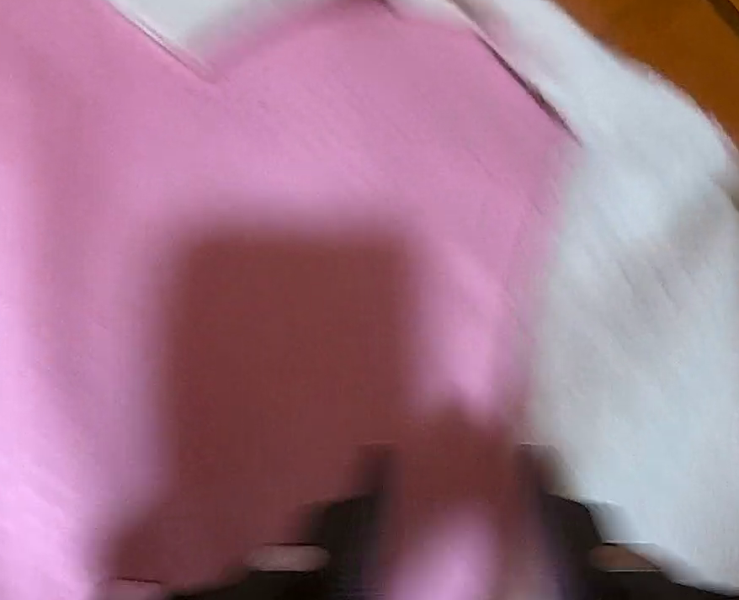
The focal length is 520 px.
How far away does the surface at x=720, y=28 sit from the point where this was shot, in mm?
411
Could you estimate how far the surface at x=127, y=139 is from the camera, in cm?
16.2
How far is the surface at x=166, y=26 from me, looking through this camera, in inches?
7.5
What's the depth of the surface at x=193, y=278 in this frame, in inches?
6.0
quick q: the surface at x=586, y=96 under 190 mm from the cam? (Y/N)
N
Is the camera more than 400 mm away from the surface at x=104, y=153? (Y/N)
N
